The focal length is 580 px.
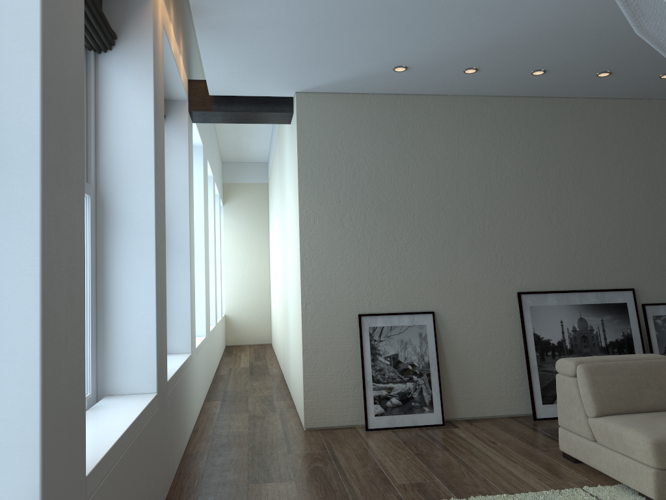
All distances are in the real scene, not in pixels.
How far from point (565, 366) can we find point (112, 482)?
9.92ft

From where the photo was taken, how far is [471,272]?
5.33 meters

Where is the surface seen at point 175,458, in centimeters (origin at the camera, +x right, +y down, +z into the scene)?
(-108, 142, 395)

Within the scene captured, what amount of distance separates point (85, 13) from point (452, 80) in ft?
10.3

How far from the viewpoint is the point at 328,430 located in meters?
4.98

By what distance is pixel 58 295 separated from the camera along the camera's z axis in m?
1.60

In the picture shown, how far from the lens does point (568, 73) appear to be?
194 inches

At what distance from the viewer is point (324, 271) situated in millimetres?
5137

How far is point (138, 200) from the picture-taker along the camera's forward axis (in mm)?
3316

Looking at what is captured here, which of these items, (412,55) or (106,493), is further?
(412,55)

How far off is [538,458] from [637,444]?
0.95 meters

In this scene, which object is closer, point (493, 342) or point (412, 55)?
point (412, 55)

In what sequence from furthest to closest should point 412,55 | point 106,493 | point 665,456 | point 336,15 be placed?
point 412,55, point 336,15, point 665,456, point 106,493

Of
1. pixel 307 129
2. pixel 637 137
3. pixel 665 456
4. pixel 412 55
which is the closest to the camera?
pixel 665 456

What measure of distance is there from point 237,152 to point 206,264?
4927 mm

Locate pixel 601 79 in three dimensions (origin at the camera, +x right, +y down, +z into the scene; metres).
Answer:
(2.37, -1.51, 5.10)

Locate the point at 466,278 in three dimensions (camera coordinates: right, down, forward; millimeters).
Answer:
(1233, 267, 5321)

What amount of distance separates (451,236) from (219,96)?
251cm

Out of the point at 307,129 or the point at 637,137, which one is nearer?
the point at 307,129

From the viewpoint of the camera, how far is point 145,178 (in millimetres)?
3329

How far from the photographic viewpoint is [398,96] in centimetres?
533

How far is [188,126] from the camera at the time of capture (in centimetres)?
535

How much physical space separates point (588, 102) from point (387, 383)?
131 inches
